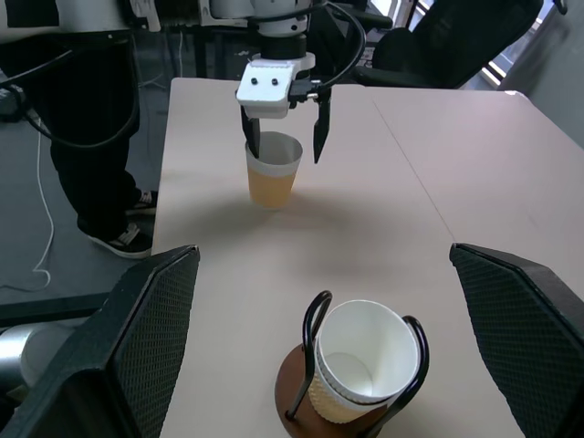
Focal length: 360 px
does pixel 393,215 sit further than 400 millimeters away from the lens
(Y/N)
Y.
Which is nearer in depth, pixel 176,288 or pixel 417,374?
Pixel 176,288 is closer to the camera.
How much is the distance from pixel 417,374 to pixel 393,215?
I'd say 303 millimeters.
